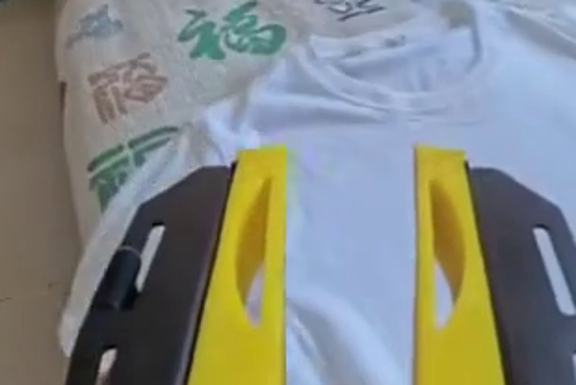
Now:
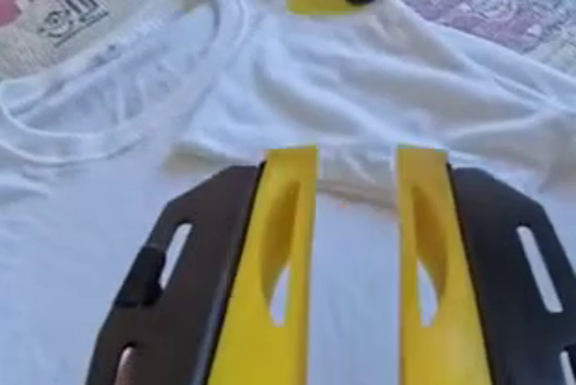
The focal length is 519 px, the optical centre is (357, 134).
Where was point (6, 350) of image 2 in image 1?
[354, 226]
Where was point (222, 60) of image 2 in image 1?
[490, 73]
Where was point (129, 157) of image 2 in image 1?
[433, 118]
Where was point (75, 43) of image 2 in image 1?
[360, 23]
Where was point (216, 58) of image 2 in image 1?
[486, 70]
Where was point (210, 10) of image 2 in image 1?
[471, 32]
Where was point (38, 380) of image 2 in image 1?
[386, 248]
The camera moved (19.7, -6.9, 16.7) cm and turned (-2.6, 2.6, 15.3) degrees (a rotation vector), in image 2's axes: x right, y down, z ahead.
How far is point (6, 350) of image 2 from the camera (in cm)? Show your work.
Same point in image 1: (354, 226)
Lens distortion: too large to triangulate
Estimated depth: about 24.3 cm
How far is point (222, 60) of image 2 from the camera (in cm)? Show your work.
Same point in image 1: (490, 73)
Lens distortion: small
Corrected for the turn = (490, 73) rotated by (2.6, -2.6, -15.3) degrees = (443, 20)
Parallax in x = 443 - 222 = 221 px
Pixels from centre = 443 - 357 = 86 px
Depth = (focal length * move right - pixels from centre * move ahead) / parallax = (519 * 19.7 - 86 * 16.7) / 221 = (10224.3 - 1436.2) / 221 = 8788.1 / 221 = 39.8 cm
